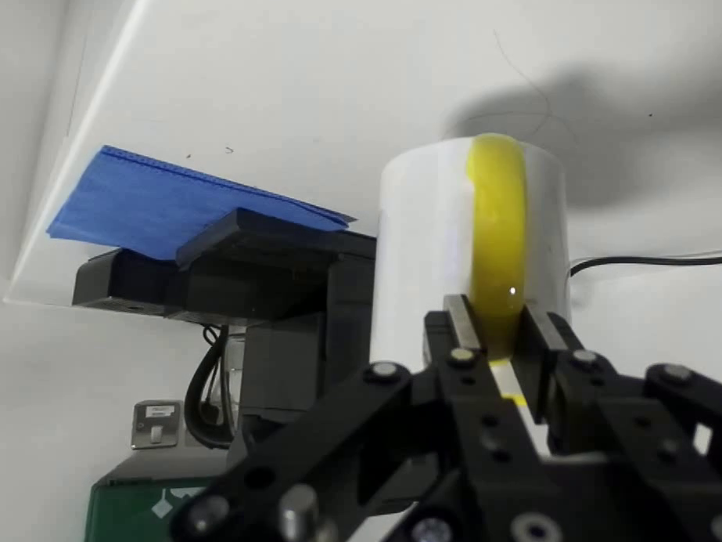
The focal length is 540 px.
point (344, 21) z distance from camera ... 22 centimeters
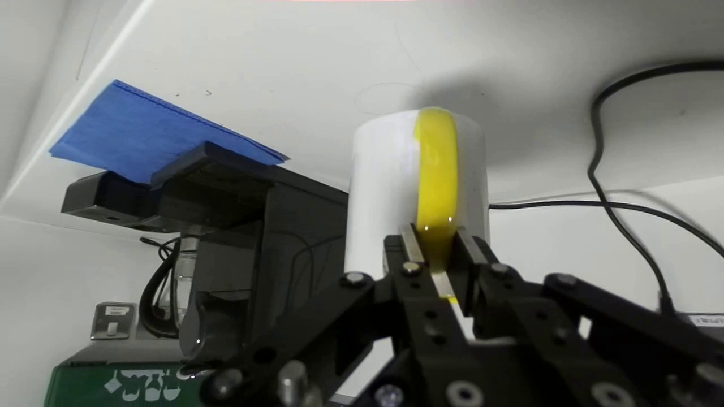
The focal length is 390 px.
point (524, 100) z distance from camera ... 35 centimeters
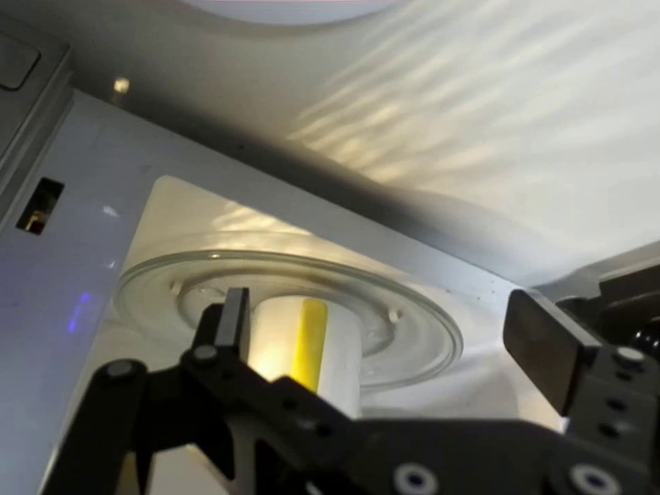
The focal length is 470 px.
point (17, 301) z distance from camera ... 17 centimeters
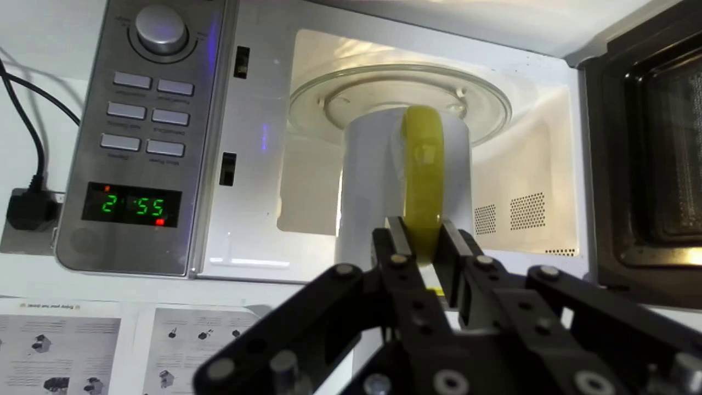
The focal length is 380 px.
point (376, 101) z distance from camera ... 44 centimeters
